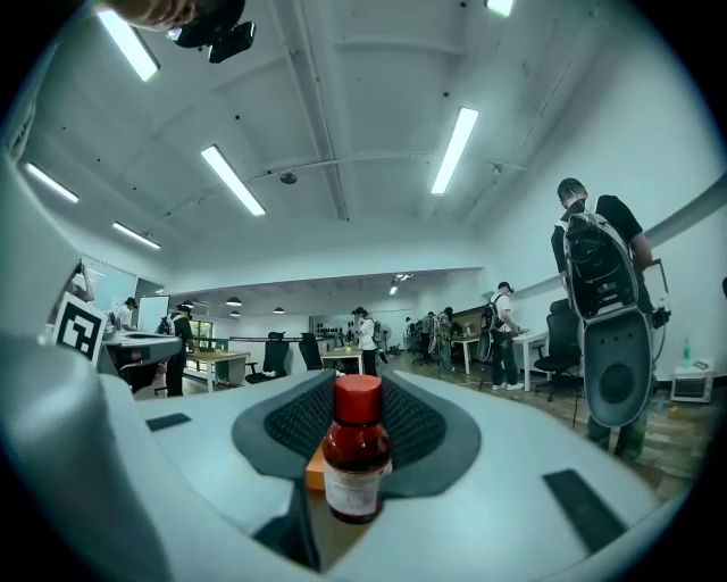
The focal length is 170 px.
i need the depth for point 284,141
Maybe 1.82 m.
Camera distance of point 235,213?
About 3.04 m.
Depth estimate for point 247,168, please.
It's 2.11 m away.
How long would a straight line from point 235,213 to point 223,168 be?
My estimate is 2.09 m.
